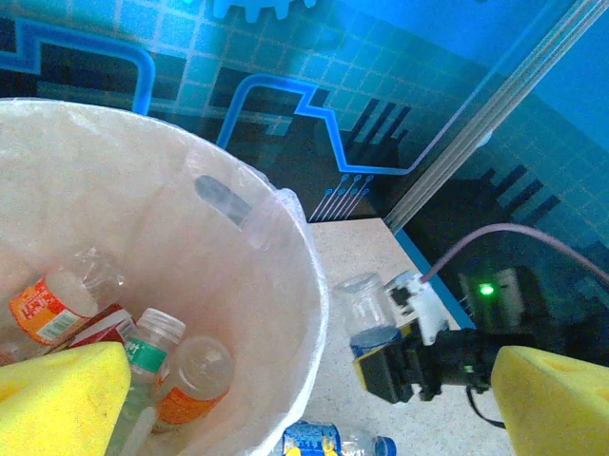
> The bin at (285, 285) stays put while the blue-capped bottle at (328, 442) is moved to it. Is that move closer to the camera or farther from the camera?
closer
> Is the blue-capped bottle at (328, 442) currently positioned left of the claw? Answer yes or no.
no
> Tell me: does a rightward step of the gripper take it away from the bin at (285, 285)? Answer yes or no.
yes
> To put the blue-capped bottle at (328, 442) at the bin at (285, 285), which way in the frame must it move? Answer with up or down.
up
